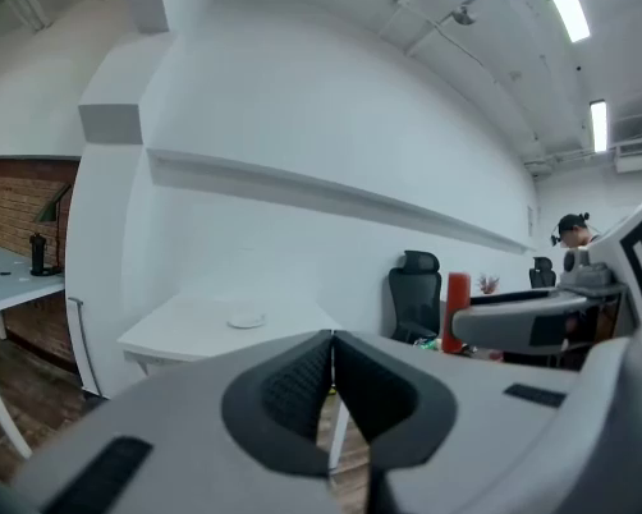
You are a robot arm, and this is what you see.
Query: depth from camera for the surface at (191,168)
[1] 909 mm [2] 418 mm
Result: [1]
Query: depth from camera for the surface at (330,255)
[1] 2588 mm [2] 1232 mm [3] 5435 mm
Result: [2]
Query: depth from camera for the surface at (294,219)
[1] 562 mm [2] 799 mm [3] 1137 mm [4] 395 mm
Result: [3]
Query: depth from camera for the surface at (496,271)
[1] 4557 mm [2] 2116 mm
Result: [2]
